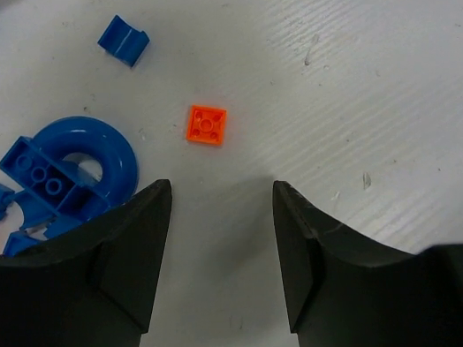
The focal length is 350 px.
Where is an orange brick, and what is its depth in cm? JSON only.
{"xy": [207, 121], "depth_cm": 15.6}
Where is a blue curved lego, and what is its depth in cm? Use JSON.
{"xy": [120, 40], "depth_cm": 15.7}
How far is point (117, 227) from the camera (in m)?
0.09
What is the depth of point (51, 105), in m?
0.16
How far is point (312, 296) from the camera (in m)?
0.08
